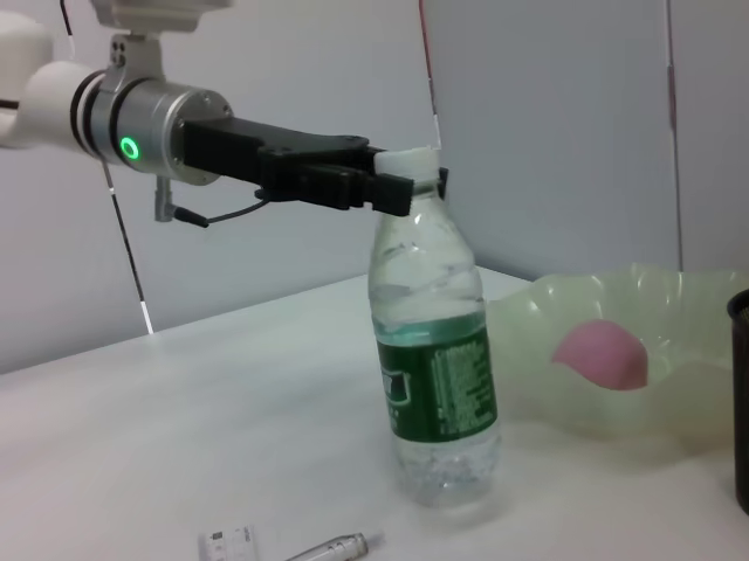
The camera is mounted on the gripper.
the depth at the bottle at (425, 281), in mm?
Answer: 360 millimetres
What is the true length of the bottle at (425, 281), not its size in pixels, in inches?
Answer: 7.9 inches
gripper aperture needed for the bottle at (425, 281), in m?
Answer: 0.058 metres
